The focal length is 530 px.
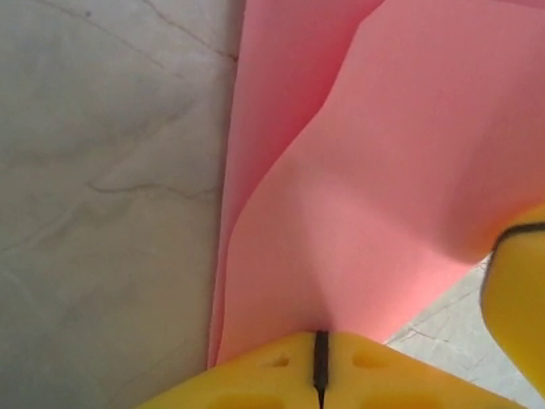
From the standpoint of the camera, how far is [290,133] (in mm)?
70

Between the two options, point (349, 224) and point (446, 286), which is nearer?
point (349, 224)

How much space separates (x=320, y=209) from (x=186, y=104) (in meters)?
0.03

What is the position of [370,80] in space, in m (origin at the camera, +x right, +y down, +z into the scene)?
(0.014, -0.017, 0.072)

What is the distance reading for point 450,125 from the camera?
8.1cm

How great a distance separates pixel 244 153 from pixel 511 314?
4.5 cm

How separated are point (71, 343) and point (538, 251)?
6.2cm

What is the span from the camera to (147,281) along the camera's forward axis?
0.07 meters

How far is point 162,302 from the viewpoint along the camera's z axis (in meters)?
0.07

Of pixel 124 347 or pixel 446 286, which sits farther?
pixel 446 286

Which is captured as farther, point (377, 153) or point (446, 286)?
point (446, 286)

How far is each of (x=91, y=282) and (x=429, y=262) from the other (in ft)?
0.19

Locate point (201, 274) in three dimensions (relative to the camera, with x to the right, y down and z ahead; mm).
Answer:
(-9, 9, 74)

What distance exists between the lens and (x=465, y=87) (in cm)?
7.9

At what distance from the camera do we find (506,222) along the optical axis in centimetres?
9.5

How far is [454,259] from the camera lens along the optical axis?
3.83 inches

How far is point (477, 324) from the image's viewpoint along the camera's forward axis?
132 millimetres

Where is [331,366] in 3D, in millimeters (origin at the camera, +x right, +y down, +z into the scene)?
(9, 23, 77)

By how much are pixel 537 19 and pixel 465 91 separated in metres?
0.02

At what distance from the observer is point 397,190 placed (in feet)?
0.27

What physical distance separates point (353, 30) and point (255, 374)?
0.160 feet
